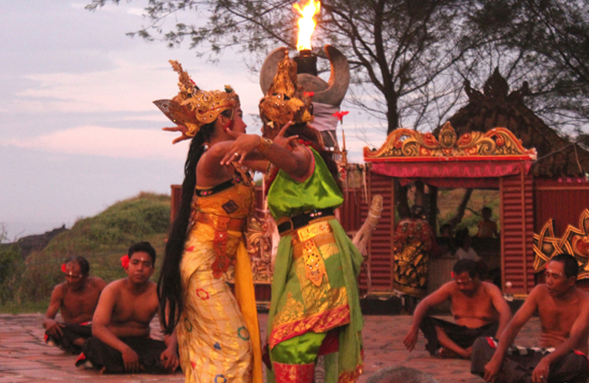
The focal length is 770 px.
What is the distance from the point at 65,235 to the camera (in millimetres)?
20742

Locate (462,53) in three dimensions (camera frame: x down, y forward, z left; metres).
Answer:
(-2.39, 13.41, -2.91)

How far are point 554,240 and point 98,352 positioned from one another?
7407mm

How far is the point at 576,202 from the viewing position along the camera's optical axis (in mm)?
11280

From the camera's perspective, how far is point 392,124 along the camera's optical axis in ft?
45.2

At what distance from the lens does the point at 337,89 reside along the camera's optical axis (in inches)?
411

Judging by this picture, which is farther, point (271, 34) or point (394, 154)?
point (271, 34)

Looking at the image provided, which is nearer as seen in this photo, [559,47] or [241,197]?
[241,197]

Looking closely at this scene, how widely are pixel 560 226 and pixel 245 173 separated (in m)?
8.41

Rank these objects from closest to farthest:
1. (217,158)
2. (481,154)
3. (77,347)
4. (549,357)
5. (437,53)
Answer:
(217,158) → (549,357) → (77,347) → (481,154) → (437,53)

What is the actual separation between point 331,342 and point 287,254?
1.60 feet

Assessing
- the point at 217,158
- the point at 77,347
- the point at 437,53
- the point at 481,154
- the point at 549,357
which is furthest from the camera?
the point at 437,53

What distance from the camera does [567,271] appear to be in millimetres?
5809

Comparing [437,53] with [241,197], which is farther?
[437,53]

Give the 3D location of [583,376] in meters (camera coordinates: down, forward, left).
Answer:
(1.35, 5.72, -2.11)

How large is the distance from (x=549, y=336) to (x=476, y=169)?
18.2 feet

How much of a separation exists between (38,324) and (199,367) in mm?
7154

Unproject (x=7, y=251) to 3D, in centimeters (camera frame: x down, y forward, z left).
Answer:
(109, 1397, 521)

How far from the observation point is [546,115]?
12.9m

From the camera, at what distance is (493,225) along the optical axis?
46.1 ft

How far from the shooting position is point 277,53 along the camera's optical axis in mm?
9998

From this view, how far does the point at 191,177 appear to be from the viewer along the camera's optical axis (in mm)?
4104

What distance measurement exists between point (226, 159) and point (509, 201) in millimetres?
8686
